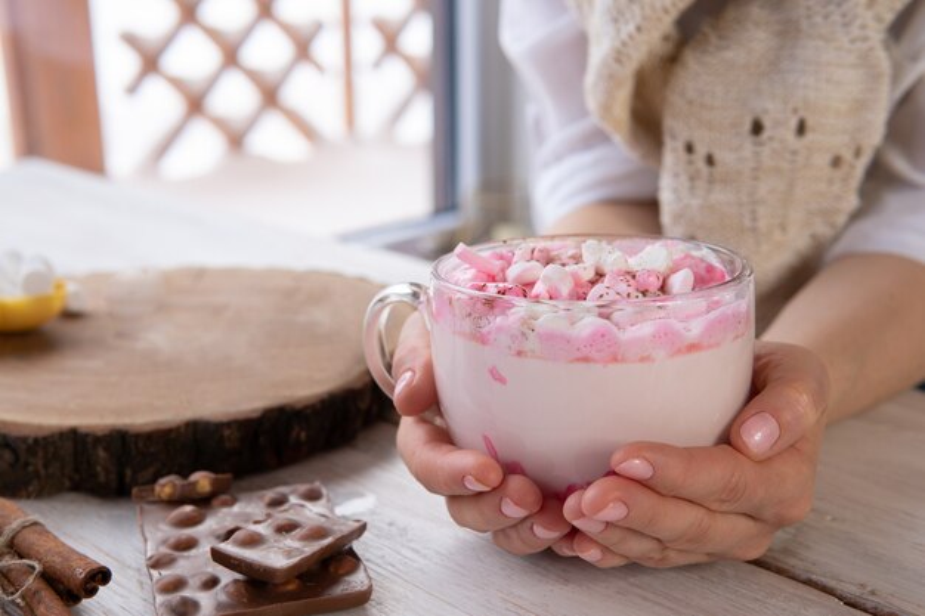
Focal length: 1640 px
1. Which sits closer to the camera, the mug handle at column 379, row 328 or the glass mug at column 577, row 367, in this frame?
the glass mug
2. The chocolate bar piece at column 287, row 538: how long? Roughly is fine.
5 cm
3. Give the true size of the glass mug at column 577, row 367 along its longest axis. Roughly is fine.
13 cm
